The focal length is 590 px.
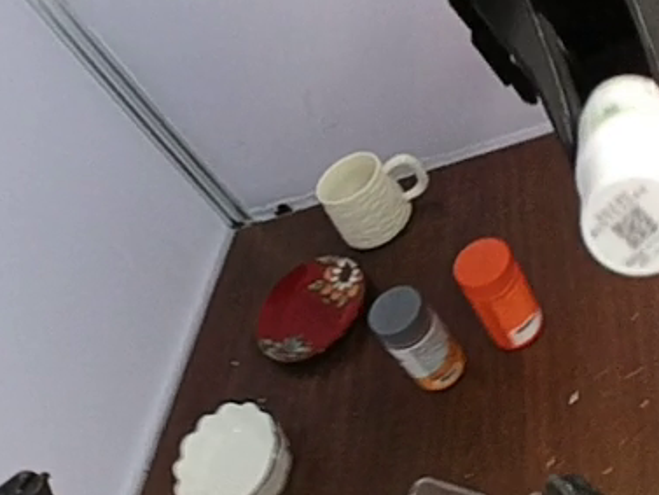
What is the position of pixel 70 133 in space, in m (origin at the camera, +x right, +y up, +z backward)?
(-0.366, 0.159, -0.766)

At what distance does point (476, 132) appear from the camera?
0.805m

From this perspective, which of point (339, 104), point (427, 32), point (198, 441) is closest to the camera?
point (198, 441)

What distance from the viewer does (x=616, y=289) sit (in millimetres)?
520

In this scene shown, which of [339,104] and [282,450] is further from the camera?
[339,104]

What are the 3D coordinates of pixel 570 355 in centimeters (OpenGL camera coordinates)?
(22.1, -10.0, -50.4)

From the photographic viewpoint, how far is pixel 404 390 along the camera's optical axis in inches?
22.96

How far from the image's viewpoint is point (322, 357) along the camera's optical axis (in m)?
0.674

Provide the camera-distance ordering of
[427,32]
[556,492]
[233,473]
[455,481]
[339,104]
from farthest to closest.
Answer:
[339,104] → [427,32] → [233,473] → [455,481] → [556,492]

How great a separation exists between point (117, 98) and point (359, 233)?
0.439 meters

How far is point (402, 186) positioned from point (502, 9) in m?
0.614

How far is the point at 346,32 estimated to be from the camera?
73.1 centimetres

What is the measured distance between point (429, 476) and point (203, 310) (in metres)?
0.472

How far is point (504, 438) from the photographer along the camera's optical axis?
19.23 inches

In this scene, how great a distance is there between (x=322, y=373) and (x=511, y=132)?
42.1cm

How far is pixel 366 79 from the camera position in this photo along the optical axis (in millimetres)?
780

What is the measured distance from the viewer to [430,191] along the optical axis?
766 millimetres

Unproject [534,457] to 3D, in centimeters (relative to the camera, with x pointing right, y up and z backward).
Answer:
(17.5, -17.9, -46.2)

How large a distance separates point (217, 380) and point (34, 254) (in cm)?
28.6

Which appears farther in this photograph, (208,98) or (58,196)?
(208,98)

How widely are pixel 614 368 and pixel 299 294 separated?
41.0 cm

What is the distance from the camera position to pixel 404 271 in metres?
0.695

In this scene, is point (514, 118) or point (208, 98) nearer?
point (514, 118)
